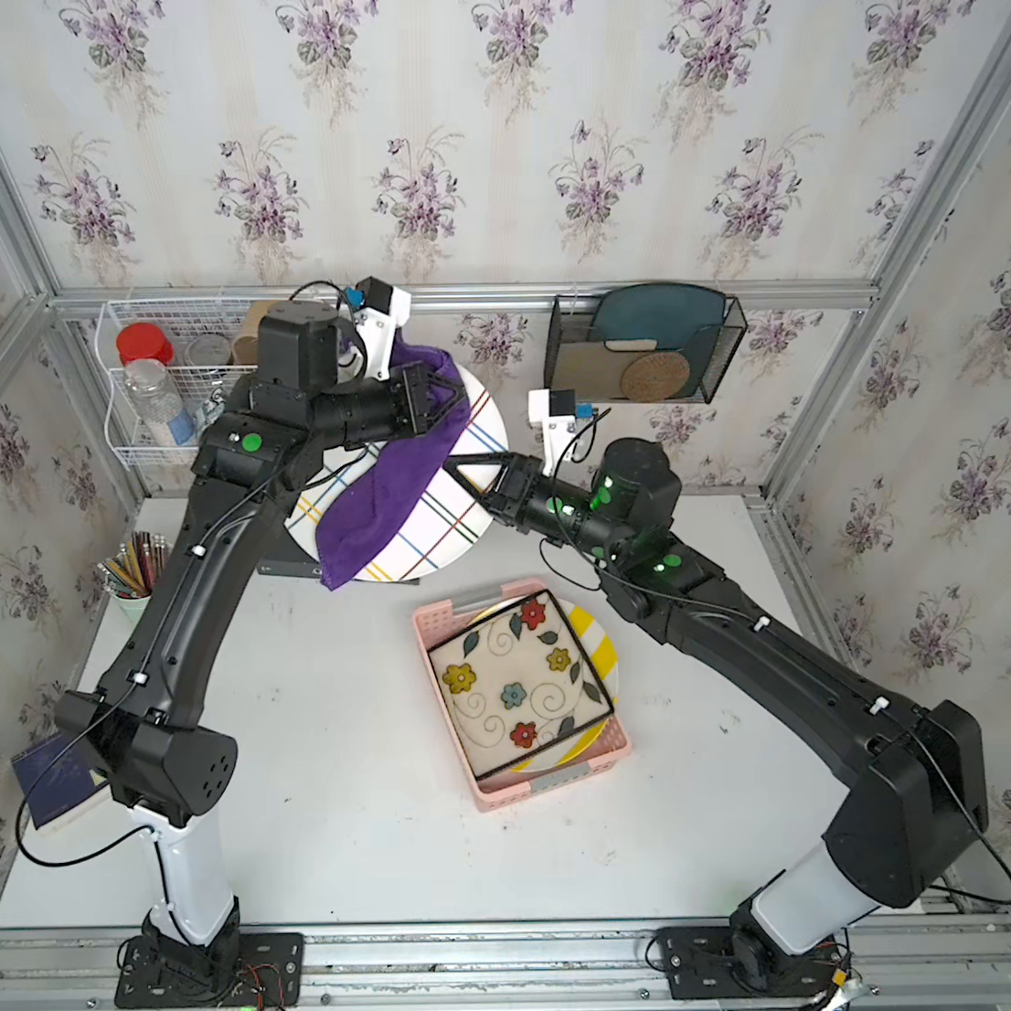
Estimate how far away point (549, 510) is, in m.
0.636
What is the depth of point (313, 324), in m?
0.522
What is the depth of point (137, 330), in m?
0.935
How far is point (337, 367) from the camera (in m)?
0.552
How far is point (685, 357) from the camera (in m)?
0.964
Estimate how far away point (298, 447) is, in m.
0.514
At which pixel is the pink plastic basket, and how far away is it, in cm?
(449, 614), 98.5 cm
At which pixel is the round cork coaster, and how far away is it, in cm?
(648, 377), 99.0 cm
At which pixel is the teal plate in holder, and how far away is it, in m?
(677, 316), 0.941 m
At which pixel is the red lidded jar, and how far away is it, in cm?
(135, 340), 92.2 cm
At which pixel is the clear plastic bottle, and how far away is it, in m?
(146, 378), 0.865 m
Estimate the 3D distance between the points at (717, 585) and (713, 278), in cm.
61.2
